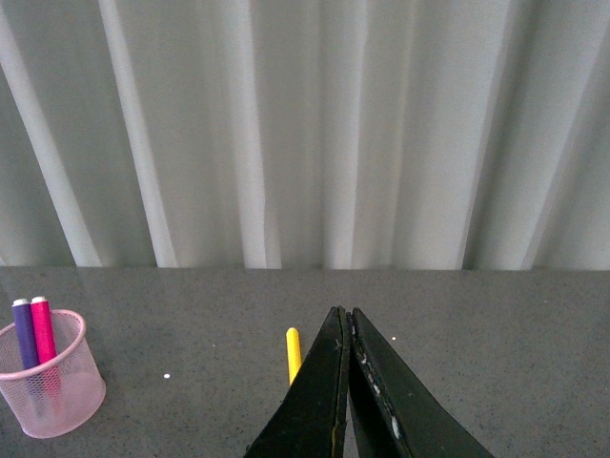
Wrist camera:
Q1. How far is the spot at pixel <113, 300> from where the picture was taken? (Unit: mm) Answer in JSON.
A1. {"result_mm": 578}

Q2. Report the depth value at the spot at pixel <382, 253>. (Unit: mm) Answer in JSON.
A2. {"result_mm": 678}

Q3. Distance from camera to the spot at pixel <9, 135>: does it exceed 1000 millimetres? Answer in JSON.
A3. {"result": false}

